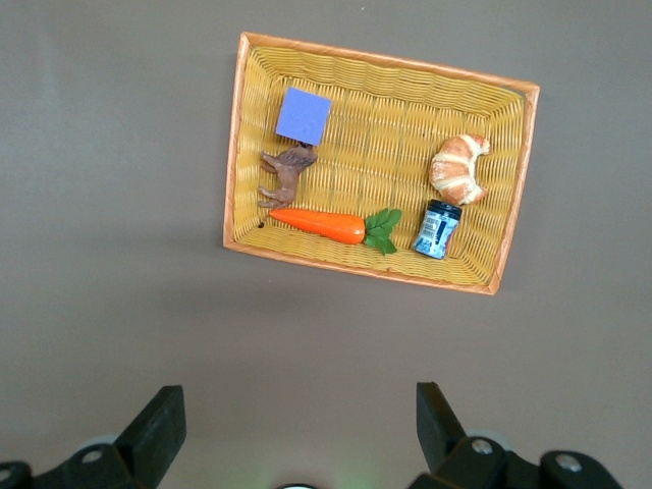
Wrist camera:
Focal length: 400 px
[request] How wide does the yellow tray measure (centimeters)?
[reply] I'd put it at 39.2cm.
